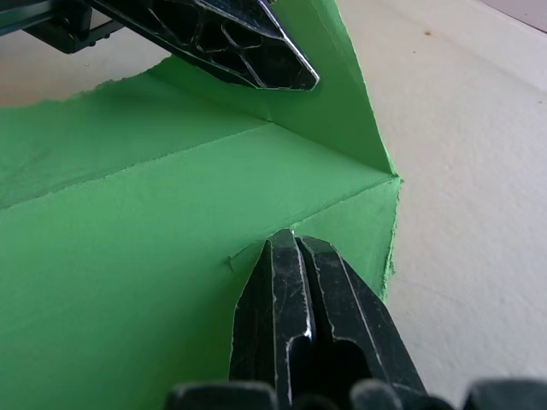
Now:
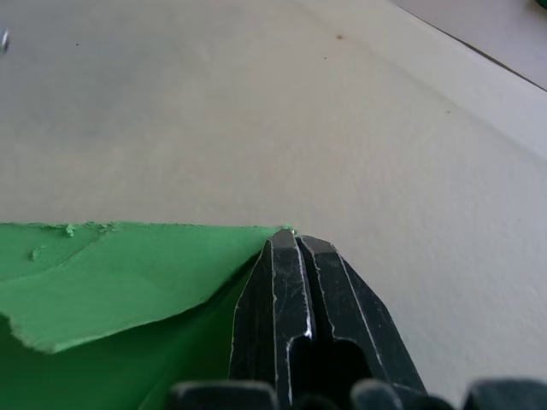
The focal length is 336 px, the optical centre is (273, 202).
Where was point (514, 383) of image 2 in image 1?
on the gripper
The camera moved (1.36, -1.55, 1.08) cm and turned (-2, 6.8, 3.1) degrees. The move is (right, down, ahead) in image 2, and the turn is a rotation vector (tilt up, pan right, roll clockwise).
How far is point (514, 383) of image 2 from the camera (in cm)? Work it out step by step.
Same point in image 1: it moves with the camera, so can't triangulate
Estimated depth ≈ 4.6 cm
